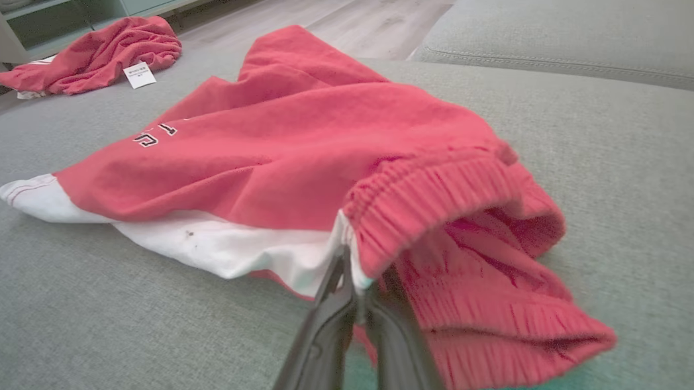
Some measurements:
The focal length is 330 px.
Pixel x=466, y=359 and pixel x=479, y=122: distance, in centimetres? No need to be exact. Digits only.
10
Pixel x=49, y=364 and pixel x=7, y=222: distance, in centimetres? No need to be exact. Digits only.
14
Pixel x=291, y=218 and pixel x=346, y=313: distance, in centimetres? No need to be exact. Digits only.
7
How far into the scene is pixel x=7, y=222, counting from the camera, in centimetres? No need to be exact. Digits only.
22
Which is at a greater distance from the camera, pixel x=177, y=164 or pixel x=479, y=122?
pixel x=177, y=164
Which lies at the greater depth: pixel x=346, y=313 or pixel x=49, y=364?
pixel x=49, y=364
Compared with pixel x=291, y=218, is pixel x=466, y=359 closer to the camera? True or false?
True
